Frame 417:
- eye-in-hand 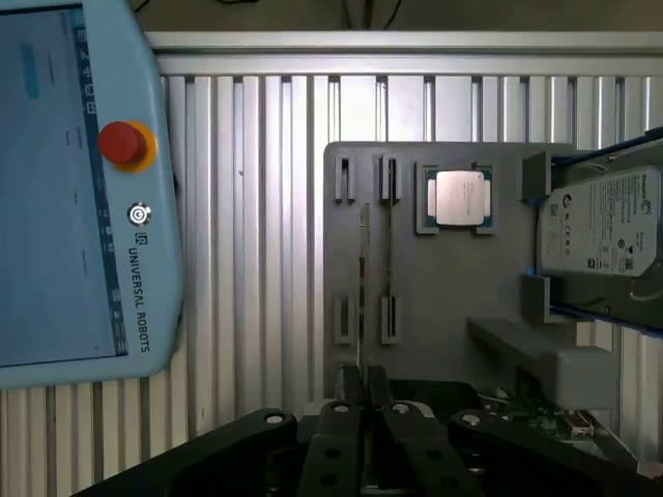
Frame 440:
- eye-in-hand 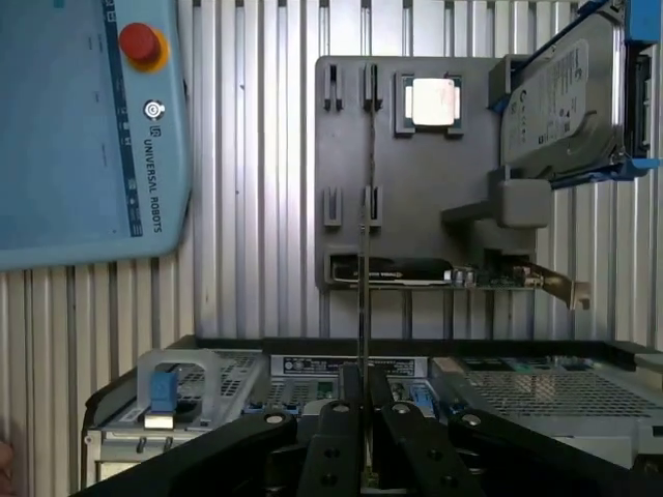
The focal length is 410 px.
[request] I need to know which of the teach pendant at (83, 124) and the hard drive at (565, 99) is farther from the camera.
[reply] The teach pendant is farther.
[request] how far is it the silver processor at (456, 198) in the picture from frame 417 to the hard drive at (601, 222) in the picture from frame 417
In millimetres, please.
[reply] I'd say 99 millimeters.
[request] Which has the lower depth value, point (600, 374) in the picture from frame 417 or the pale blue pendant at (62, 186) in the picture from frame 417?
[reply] point (600, 374) in the picture from frame 417
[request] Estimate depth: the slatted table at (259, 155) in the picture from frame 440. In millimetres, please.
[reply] The camera is 384 millimeters from the slatted table at (259, 155) in the picture from frame 440.
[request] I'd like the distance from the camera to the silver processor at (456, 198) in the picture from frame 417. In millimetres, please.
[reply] It's 316 millimeters away.
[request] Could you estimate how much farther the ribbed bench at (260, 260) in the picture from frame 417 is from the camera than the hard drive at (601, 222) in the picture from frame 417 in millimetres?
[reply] It's 90 millimeters deeper.
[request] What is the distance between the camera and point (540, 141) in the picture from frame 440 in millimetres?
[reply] Somewhere near 306 millimeters.
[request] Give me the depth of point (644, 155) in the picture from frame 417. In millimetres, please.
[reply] I'd estimate 217 millimeters.
